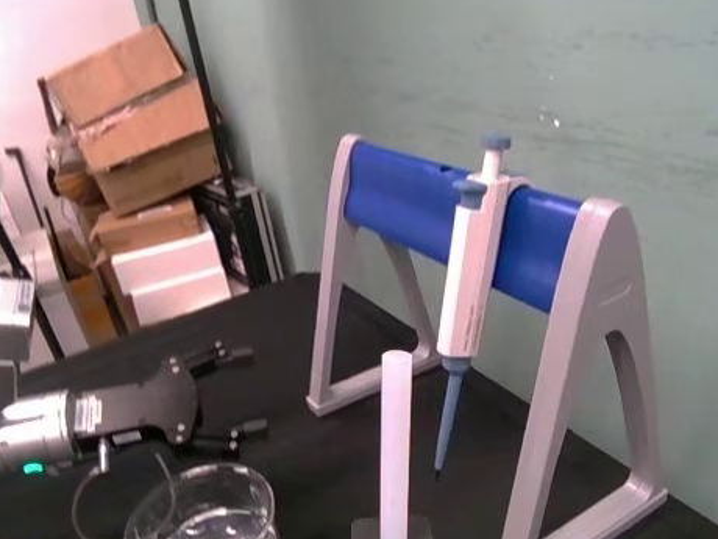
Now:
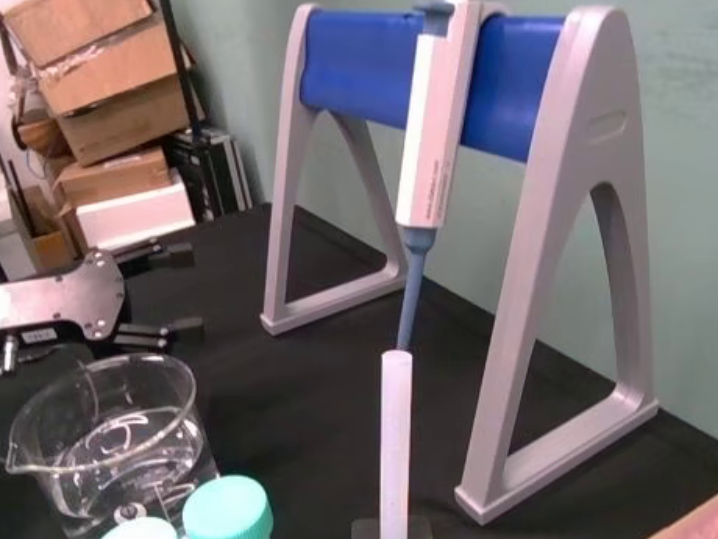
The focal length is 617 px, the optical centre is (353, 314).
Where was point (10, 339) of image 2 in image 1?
[103, 442]
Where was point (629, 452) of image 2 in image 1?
[642, 538]
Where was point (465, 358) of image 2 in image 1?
[494, 442]
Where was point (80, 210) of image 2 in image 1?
[115, 259]
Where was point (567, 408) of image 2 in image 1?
[586, 493]
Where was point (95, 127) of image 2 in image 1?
[130, 180]
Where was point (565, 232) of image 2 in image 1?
[582, 373]
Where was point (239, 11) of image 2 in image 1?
[267, 75]
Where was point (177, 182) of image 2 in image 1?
[206, 230]
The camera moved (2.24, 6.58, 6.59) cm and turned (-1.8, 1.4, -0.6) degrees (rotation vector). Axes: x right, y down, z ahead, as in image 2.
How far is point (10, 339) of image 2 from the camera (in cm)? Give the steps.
Match in image 1: (103, 442)
Lens distortion: small
With the camera's turn undone = (103, 442) rotated by (1.8, -1.4, 0.6) degrees = (86, 420)
Shift in y = 420 − 339 = 81 px
Pixels from centre = 420 − 314 = 106 px
Depth = (focal length × move down − pixels from centre × move ahead) ÷ shift = (617 × 6.58 − 106 × 6.59) ÷ 81 = (4059.86 − 698.54) ÷ 81 = 3361.32 ÷ 81 = 41.5 cm
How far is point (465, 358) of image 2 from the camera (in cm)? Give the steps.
Match in image 1: (494, 442)
Lens distortion: small
With the camera's turn undone = (494, 442) rotated by (1.8, -1.4, 0.6) degrees = (476, 423)
Shift in y = 423 − 358 = 65 px
Pixels from centre = 423 − 314 = 109 px
Depth = (focal length × move down − pixels from centre × move ahead) ÷ shift = (617 × 6.58 − 109 × 6.59) ÷ 65 = (4059.86 − 718.31) ÷ 65 = 3341.55 ÷ 65 = 51.4 cm
